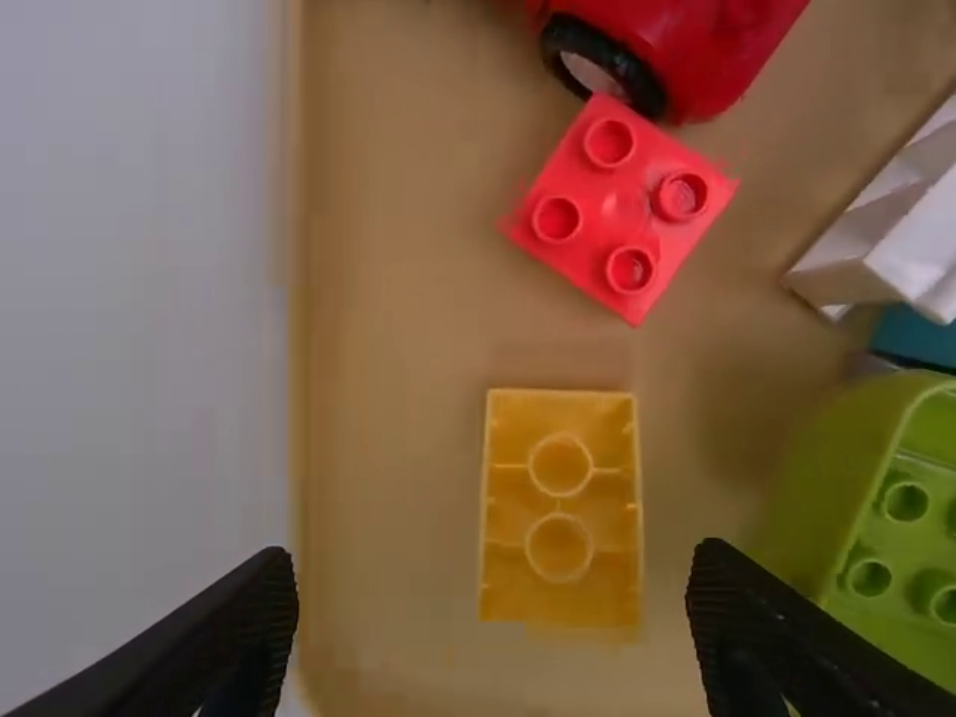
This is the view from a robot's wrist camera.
The axial distance from the jaws to the yellow plastic block seen at (x=560, y=510) is 3 centimeters.
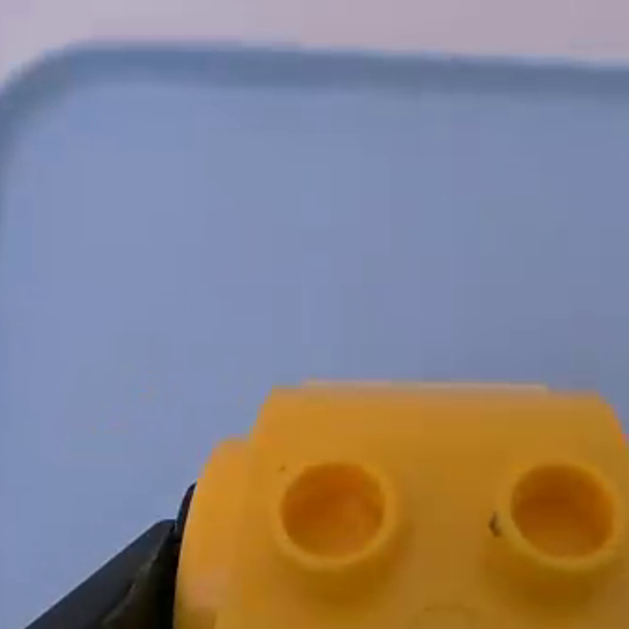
The axial distance from the jaws to the tray seen at (x=440, y=229) is 12 centimeters.
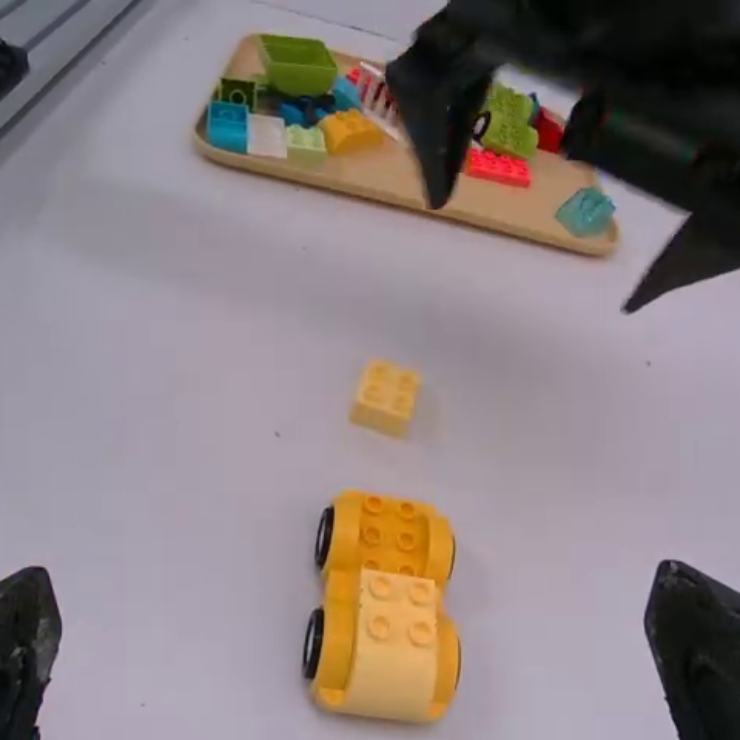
The axial distance from the jaws to the pale yellow studded block seen at (x=395, y=655) is 9 centimeters.
